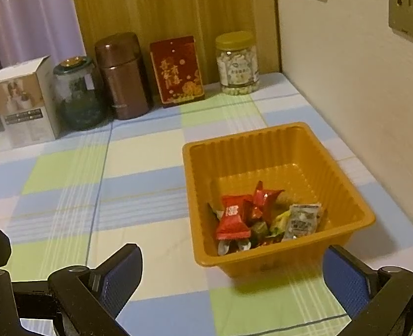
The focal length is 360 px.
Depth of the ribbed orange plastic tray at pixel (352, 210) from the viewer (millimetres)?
440 mm
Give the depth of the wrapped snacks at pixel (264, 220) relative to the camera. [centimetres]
49.5 cm
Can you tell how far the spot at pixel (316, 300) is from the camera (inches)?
15.8 in
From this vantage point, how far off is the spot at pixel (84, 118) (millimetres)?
869 mm
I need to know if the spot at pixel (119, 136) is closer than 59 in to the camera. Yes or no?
yes
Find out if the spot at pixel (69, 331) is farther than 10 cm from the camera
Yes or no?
no
